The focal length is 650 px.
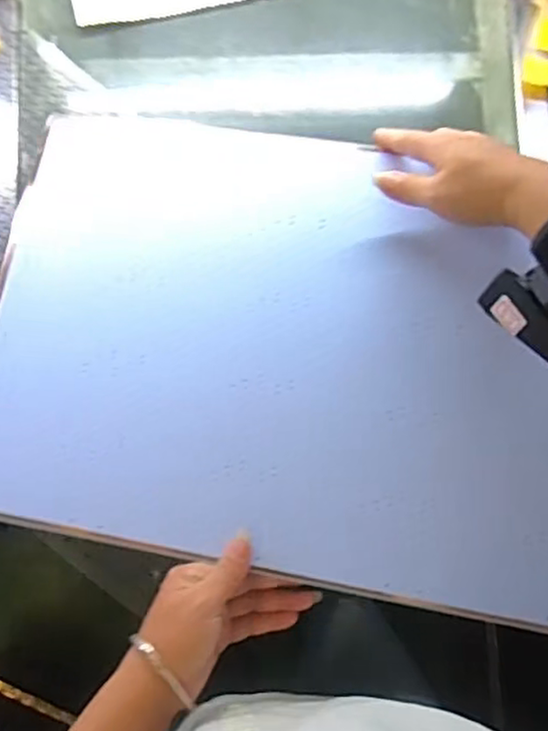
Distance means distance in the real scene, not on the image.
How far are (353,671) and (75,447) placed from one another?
0.54 metres

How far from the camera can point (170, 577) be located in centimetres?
44.2

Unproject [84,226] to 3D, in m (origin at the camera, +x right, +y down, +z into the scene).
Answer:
(-0.159, -0.112, 0.550)

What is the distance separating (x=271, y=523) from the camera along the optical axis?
46.1 cm

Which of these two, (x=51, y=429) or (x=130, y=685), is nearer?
(x=130, y=685)

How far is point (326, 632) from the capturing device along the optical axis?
0.83m

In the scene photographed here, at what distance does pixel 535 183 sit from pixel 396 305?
12.8 centimetres

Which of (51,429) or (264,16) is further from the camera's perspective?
(264,16)

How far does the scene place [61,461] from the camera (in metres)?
0.48

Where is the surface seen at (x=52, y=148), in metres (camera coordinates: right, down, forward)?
(-0.196, -0.188, 0.588)

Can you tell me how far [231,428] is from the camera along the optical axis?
19.07 inches

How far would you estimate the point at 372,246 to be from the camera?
53.3 centimetres

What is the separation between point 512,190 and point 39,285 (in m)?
0.36

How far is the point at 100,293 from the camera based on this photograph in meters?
0.53

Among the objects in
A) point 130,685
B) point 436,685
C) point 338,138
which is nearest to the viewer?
point 130,685

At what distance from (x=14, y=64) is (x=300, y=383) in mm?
416

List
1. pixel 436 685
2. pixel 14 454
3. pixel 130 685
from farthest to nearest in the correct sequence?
1. pixel 436 685
2. pixel 14 454
3. pixel 130 685

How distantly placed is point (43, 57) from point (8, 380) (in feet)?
1.07

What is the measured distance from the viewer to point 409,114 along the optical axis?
65.4cm

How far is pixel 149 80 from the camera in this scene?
0.65 metres

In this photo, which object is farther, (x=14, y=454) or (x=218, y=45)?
(x=218, y=45)

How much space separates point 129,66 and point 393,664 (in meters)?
0.75

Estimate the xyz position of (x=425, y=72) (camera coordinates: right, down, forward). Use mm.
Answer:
(142, -274, 666)
